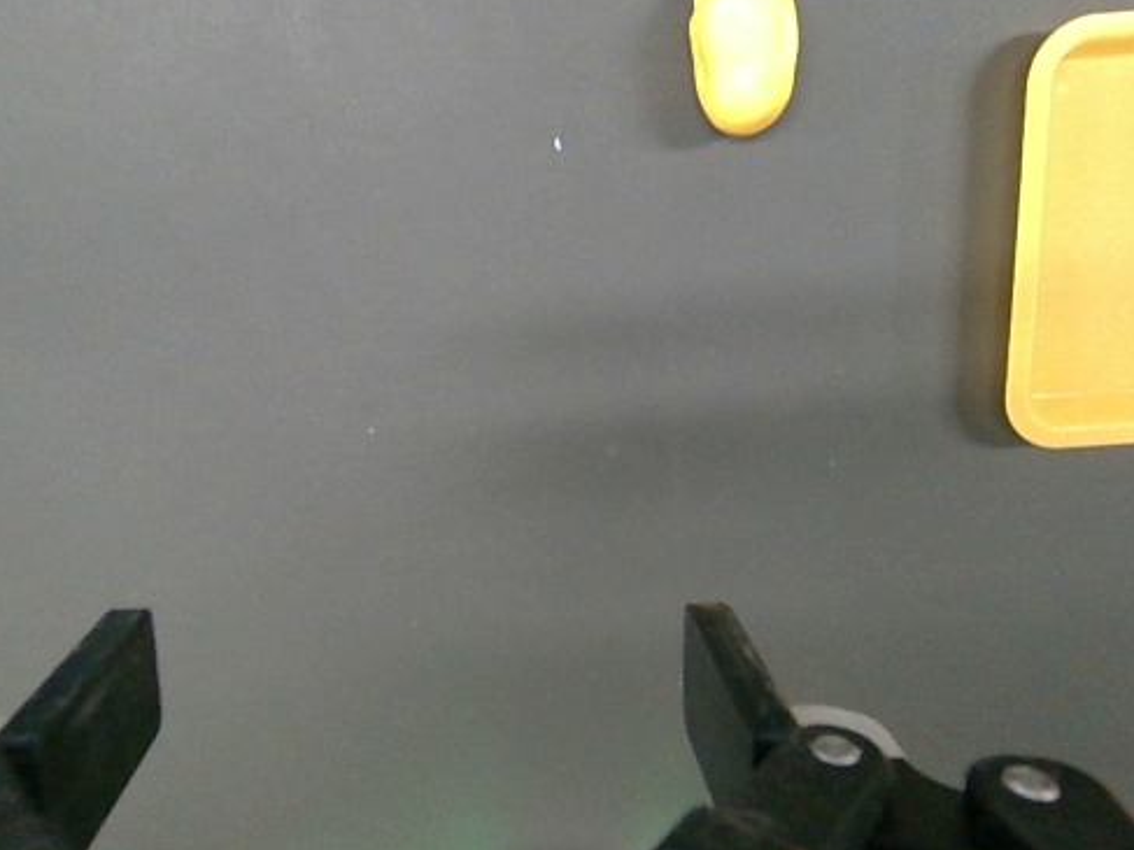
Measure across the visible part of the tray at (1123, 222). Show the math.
Real size ≈ 25.7 cm
Opposite edges: (1110, 15), (1110, 443)
Size in pixels = 443 - 15 = 428 px
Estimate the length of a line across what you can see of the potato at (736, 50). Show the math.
Real size ≈ 6.1 cm
Opposite edges: (690, 50), (799, 50)
Size in pixels = 799 - 690 = 109 px
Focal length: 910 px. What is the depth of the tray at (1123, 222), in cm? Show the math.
Depth = focal length × real size / size in pixels = 910 × 25.7 / 428 = 54.6 cm
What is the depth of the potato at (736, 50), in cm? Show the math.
Depth = focal length × real size / size in pixels = 910 × 6.1 / 109 = 50.9 cm
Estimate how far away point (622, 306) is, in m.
0.572
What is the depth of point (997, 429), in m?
0.586
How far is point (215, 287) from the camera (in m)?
0.571
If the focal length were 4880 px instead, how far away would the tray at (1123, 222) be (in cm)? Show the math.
Depth = focal length × real size / size in pixels = 4880 × 25.7 / 428 = 293.0 cm
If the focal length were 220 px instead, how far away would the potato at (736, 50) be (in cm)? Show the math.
Depth = focal length × real size / size in pixels = 220 × 6.1 / 109 = 12.3 cm
